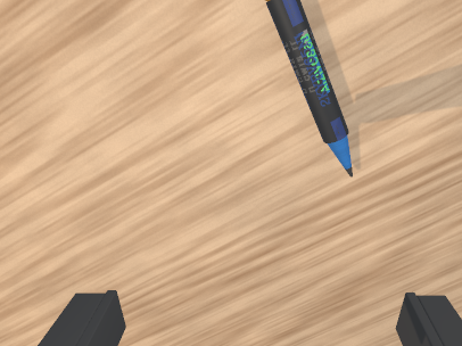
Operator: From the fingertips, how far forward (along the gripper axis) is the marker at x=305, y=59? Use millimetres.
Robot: About 100 millimetres along the axis.
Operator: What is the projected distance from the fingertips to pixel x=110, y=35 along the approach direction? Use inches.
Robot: 4.3 inches along the approach axis.
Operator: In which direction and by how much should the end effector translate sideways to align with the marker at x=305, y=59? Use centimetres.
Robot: Best guess: 1.9 centimetres right.
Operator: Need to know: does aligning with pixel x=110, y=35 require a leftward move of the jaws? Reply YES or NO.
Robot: YES
